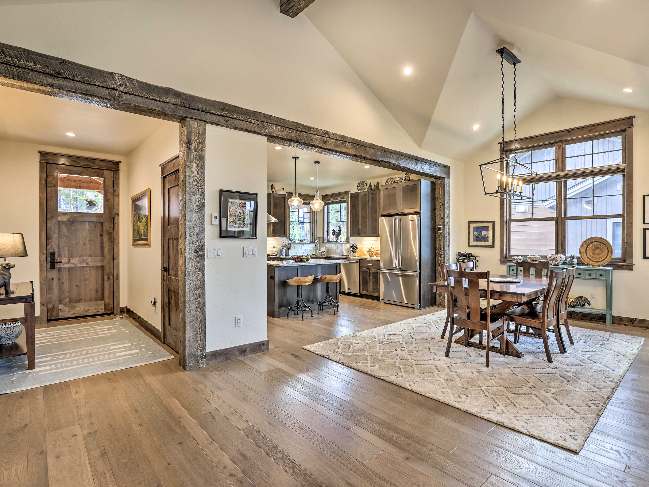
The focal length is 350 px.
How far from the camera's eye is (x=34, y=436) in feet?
7.63

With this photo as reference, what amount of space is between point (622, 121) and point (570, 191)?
3.99 feet

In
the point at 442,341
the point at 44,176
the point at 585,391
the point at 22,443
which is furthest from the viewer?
the point at 44,176

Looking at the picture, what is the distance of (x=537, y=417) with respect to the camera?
257 centimetres

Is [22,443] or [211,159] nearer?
[22,443]

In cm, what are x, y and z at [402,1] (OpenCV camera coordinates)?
(88, -270, 397)

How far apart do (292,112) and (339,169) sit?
3.39 m

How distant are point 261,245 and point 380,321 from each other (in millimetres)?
2607

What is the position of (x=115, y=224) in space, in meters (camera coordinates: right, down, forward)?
(-3.70, -0.33, 6.21)

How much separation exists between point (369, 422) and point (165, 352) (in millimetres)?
2670

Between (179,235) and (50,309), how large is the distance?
375 centimetres

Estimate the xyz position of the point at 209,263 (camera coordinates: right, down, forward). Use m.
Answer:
(-1.19, 0.21, 3.66)

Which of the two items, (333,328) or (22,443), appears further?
(333,328)

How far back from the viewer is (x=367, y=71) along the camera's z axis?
499 centimetres

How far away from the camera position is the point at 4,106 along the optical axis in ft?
12.8

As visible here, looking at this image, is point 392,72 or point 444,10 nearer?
point 444,10

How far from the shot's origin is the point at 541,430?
240 centimetres

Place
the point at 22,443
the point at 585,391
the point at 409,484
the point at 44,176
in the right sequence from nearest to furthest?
the point at 409,484 → the point at 22,443 → the point at 585,391 → the point at 44,176

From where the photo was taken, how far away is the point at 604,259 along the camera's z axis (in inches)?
218

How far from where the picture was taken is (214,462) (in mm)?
2045

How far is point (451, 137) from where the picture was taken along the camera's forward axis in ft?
20.5

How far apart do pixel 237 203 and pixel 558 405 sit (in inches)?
134

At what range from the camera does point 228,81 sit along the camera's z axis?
374 centimetres
